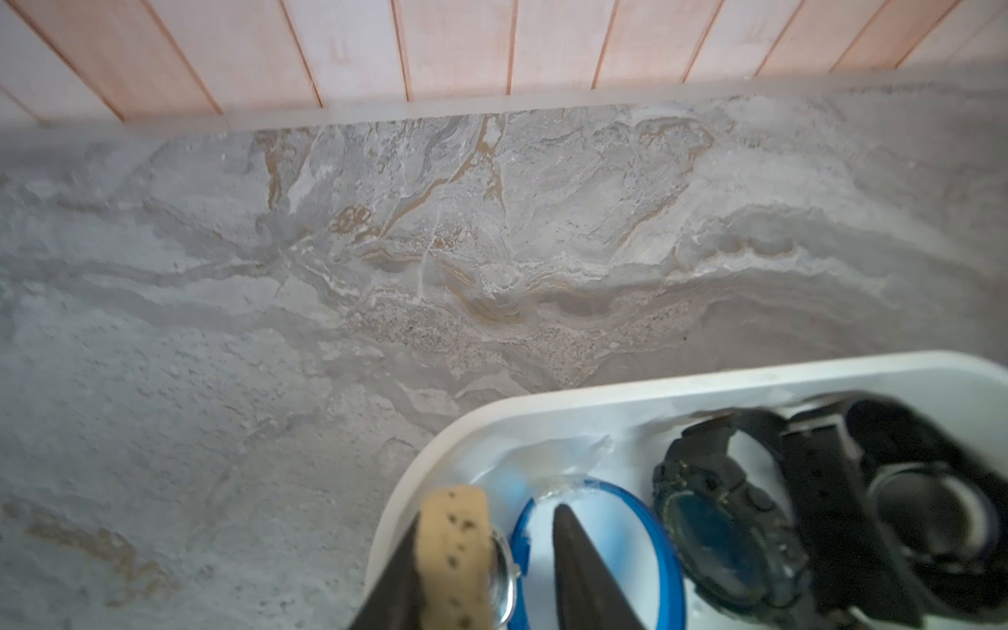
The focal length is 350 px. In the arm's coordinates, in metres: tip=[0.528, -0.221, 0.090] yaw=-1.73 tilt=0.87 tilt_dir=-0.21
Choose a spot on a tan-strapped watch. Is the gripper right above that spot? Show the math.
Tan-strapped watch: pixel (452, 544)
Going straight down, the gripper lands at: (495, 521)
Offset right in the image ≈ -0.011 m
Offset up in the image ≈ -0.002 m
Image right, in the arm's axes = (cos(yaw), sin(yaw)) = (cos(-1.73), sin(-1.73)) = (-0.159, -0.987)
Image up, in the arm's axes = (-sin(yaw), cos(yaw)) = (0.987, -0.159)
Move = offset right × image right + offset up × image up = -0.011 × (-0.159, -0.987) + (-0.002) × (0.987, -0.159) = (0.000, 0.011) m
New position = tip + move = (0.528, -0.221) + (0.000, 0.011) = (0.528, -0.210) m
Distance to move = √(0.000² + 0.011²) = 0.011 m
Lined up (within 0.02 m)? 0.011 < 0.02, so yes
